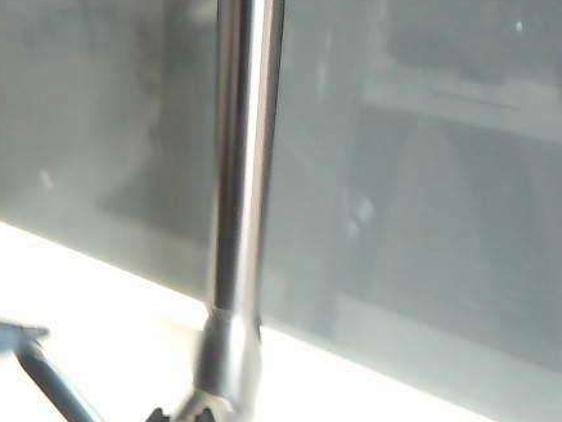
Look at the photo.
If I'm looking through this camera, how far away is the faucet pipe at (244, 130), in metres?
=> 0.245 m
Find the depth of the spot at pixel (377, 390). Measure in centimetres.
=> 38.2 cm
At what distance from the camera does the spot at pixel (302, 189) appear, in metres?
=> 0.330 m
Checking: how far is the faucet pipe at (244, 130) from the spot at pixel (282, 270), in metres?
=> 0.146 m
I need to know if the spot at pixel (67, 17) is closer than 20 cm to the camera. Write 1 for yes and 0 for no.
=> 0
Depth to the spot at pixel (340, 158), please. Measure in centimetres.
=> 31.1 cm
